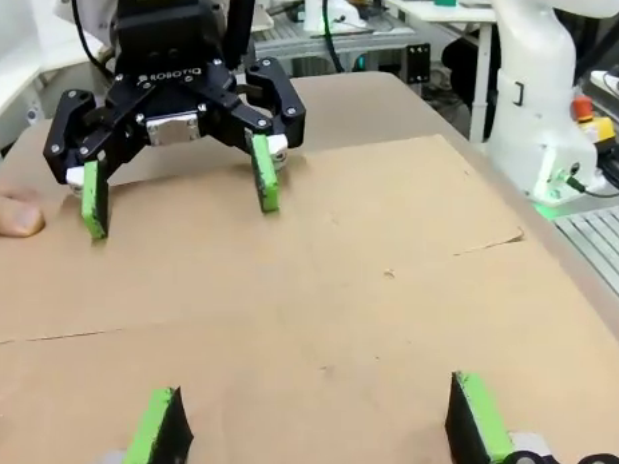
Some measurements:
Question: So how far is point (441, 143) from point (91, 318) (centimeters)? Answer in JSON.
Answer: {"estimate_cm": 23.4}

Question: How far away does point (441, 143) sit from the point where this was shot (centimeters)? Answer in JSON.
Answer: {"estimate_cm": 30.7}

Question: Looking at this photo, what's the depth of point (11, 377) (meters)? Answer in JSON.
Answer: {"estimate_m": 0.155}

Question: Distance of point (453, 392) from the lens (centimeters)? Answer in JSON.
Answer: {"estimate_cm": 13.1}

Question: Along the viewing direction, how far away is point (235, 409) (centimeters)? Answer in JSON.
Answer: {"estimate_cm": 14.5}

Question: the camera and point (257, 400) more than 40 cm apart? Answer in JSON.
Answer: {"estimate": false}

